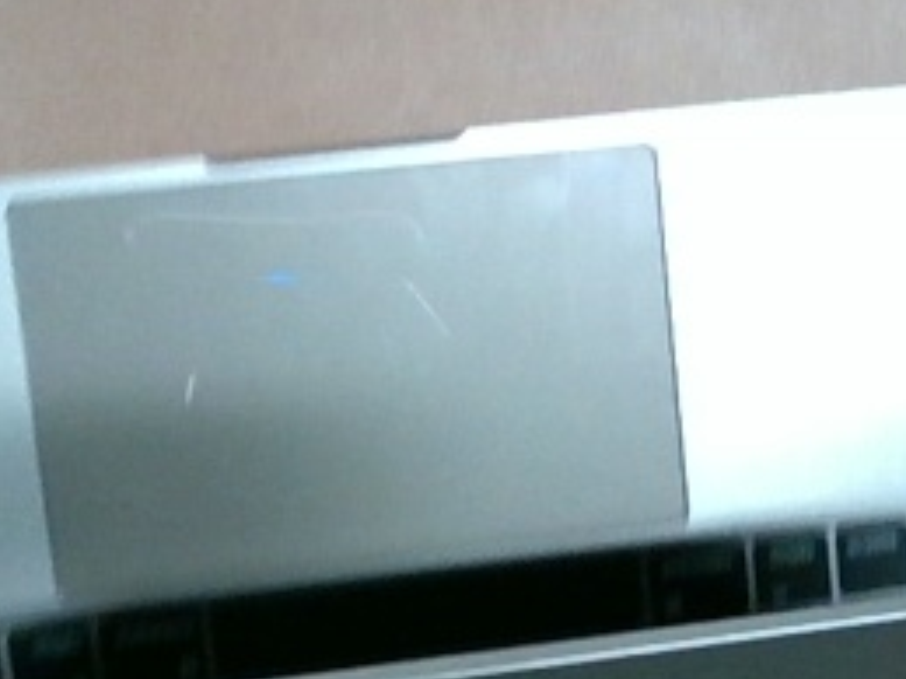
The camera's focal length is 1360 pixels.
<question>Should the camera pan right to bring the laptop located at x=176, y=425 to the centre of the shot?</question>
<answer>no</answer>
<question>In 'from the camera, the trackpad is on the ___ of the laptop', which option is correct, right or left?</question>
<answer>right</answer>
